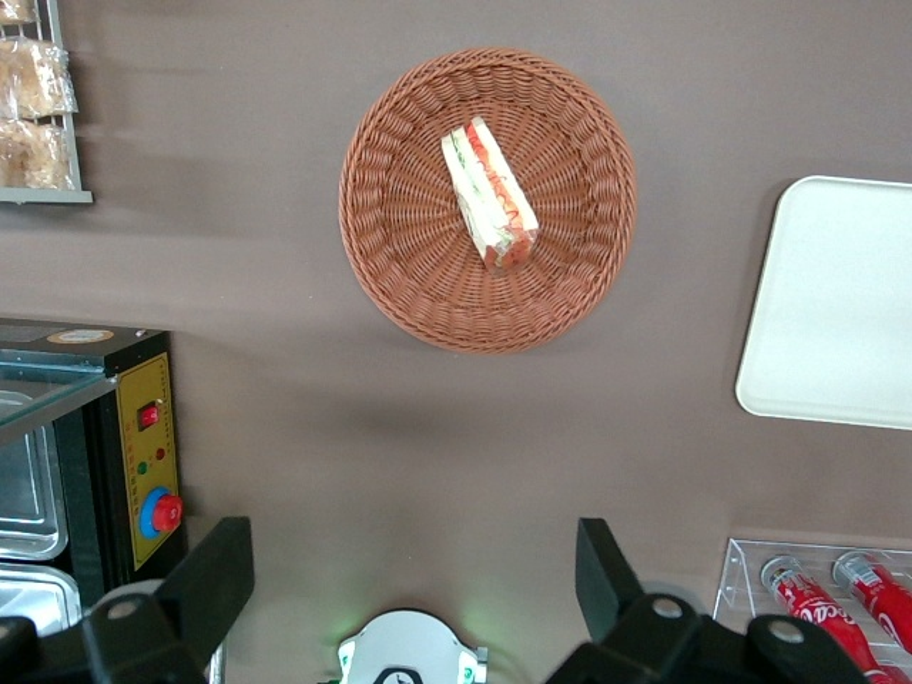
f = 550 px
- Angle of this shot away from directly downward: 15 degrees
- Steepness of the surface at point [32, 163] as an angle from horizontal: 13 degrees
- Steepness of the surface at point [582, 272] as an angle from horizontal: 53 degrees
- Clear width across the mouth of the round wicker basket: 27.5 cm
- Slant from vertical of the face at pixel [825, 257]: 89 degrees
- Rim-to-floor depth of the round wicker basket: 4.4 cm
